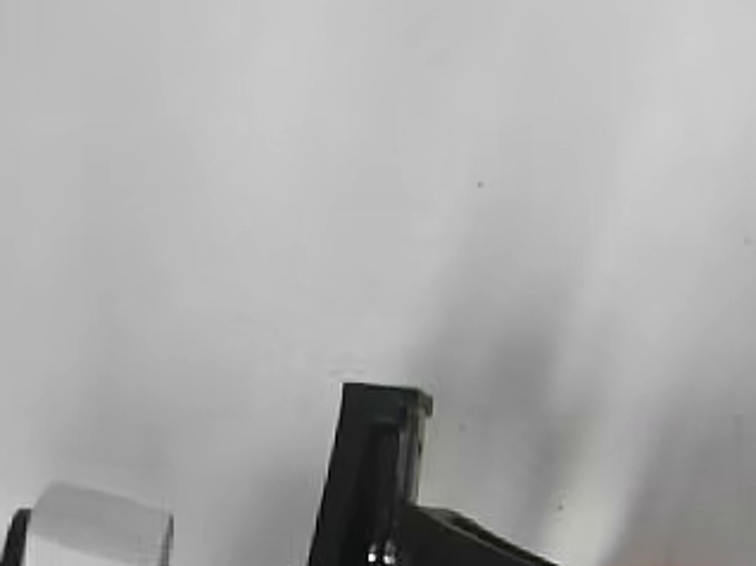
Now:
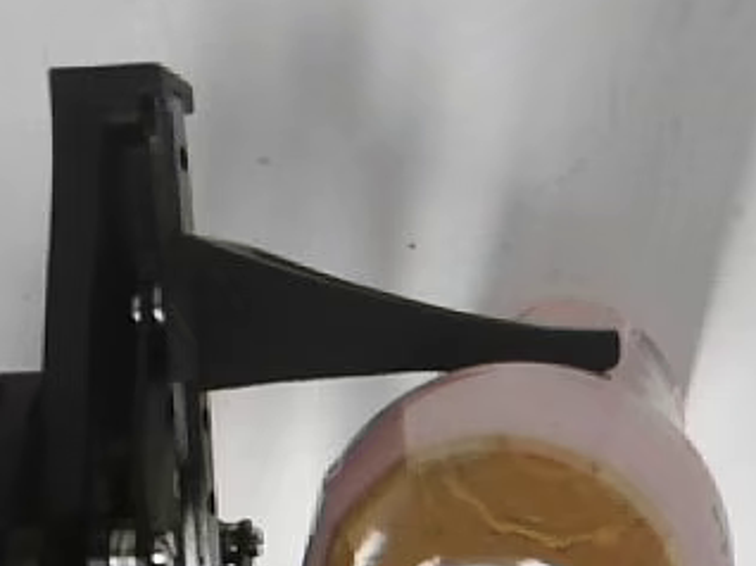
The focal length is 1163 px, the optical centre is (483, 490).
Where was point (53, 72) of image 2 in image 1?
[345, 385]
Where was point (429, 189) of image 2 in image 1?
[582, 468]
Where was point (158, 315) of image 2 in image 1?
[387, 560]
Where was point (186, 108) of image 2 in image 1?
[427, 413]
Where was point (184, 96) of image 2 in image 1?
[427, 406]
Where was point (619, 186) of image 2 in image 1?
[735, 490]
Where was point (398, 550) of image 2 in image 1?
out of view
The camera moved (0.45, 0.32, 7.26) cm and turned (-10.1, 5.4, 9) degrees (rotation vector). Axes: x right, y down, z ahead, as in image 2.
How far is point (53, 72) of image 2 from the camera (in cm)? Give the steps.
Match in image 1: (345, 385)
Lens distortion: small
Without the rotation = (345, 385) rotated by (10.1, -5.4, -9) degrees = (194, 203)
Parallax in x = 194 − 53 = 141 px
Pixels from centre = 194 − 483 = -289 px
Depth = (focal length × move right − pixels from centre × move ahead) ÷ parallax = (1163 × 0.45 − (-289) × 7.26) ÷ 141 = (523.35 − (-2098.14)) ÷ 141 = 2621.49 ÷ 141 = 18.6 cm
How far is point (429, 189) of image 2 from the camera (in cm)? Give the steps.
Match in image 1: (582, 468)
Lens distortion: small
Without the rotation = (582, 468) rotated by (10.1, -5.4, -9) degrees = (452, 254)
Parallax in y = 254 − 189 = 65 px
Pixels from centre = 254 − 490 = -236 px
Depth = (focal length × move down − pixels from centre × move ahead) ÷ parallax = (1163 × 0.32 − (-236) × 7.26) ÷ 65 = (372.16 − (-1713.36)) ÷ 65 = 2085.52 ÷ 65 = 32.1 cm
